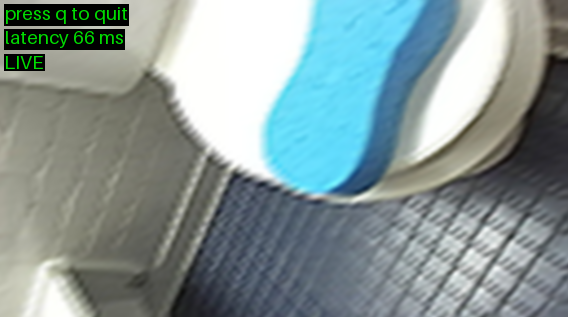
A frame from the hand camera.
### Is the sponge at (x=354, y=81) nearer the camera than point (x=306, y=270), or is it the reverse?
the sponge at (x=354, y=81)

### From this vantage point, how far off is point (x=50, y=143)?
85.7 centimetres

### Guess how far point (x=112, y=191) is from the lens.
100.5 centimetres

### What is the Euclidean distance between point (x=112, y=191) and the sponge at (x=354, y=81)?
85.5 centimetres

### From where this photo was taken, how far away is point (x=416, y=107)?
34.9 centimetres

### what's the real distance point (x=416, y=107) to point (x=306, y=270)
70.4 centimetres

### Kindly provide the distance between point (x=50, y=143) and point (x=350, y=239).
69.9 centimetres

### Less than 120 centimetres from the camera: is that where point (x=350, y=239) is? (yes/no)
yes

